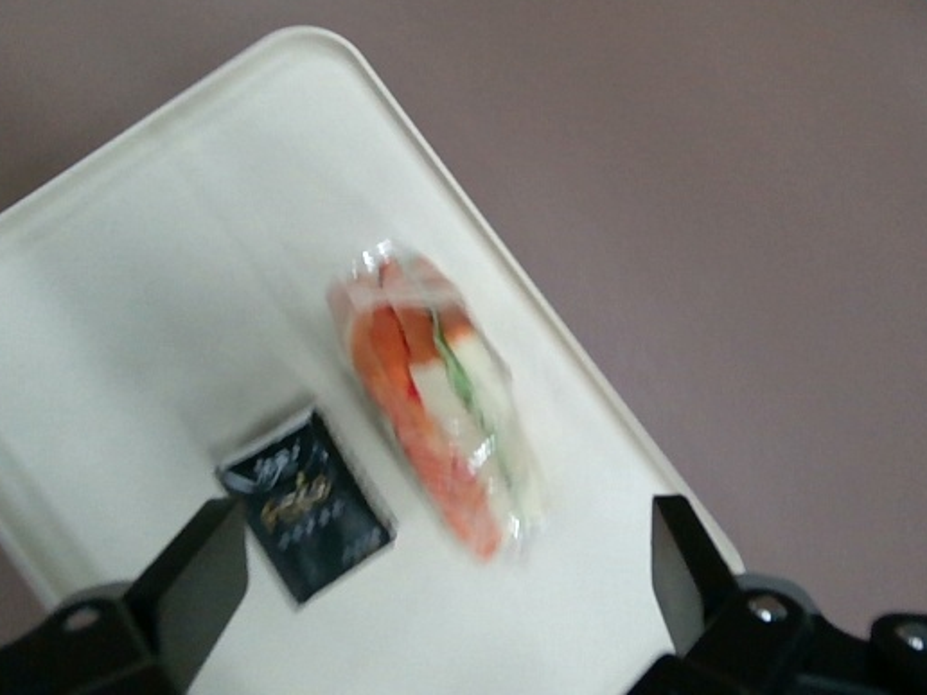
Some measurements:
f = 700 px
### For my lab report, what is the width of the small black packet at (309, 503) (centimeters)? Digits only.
5.0

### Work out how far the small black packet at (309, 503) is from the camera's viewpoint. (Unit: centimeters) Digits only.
31.0

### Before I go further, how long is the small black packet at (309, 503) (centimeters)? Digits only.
7.2

